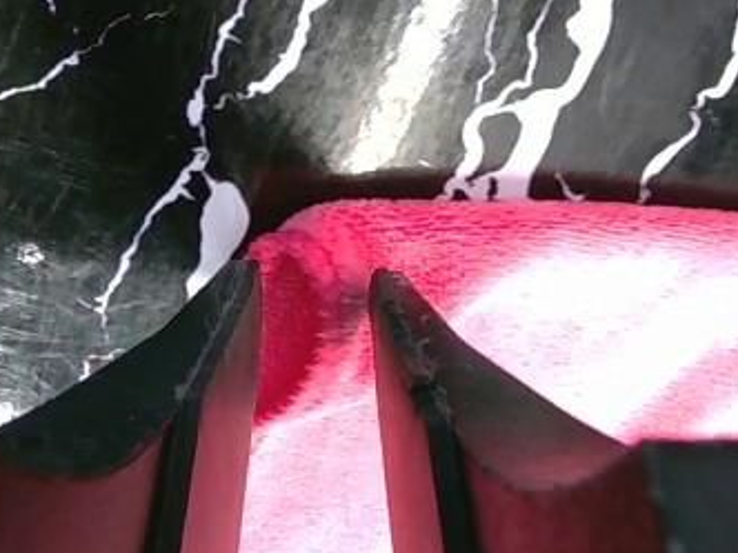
Seen from the wrist camera, the bright red-pink square terry towel near (656, 320) is offset from the fingertips by 2.9 inches right.
